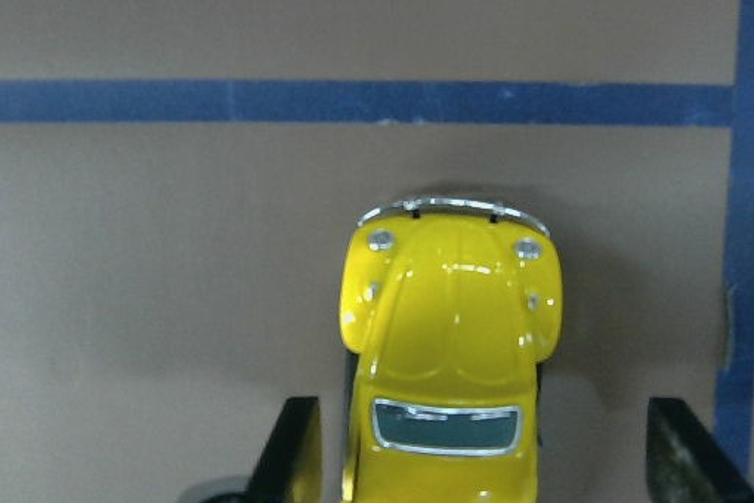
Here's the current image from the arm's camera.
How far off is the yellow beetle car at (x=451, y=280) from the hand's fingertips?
Around 1.8 in

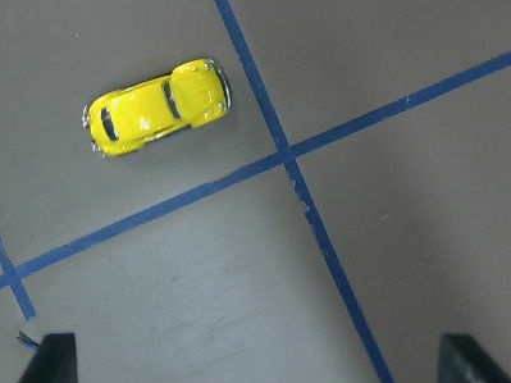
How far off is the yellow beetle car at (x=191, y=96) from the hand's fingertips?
Around 9.8 in

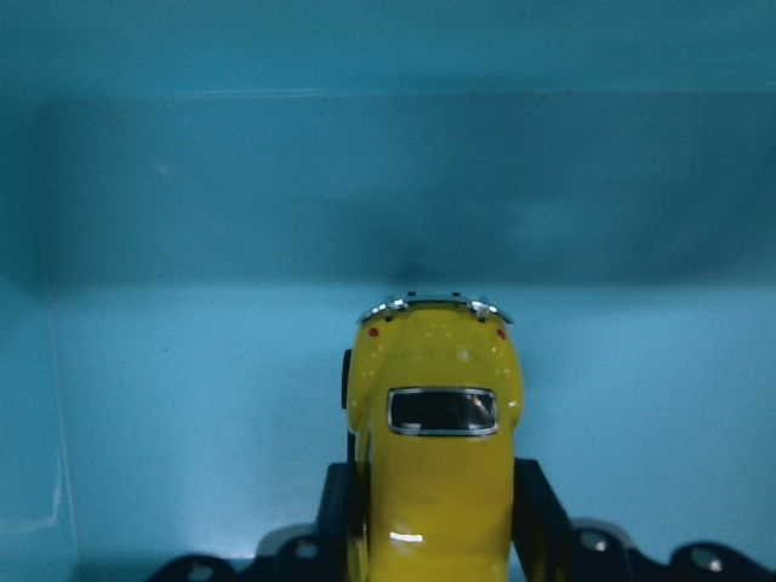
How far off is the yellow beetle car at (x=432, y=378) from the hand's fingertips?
Around 1.7 in

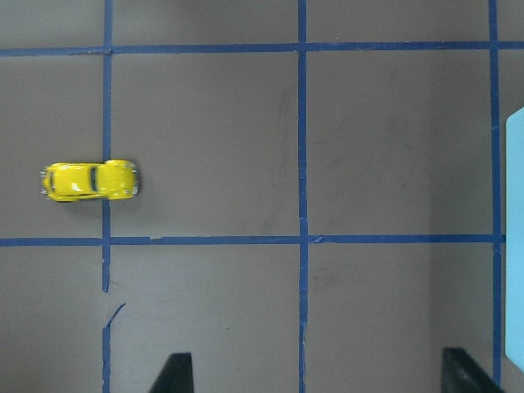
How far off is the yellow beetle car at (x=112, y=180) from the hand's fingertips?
Around 16.0 in

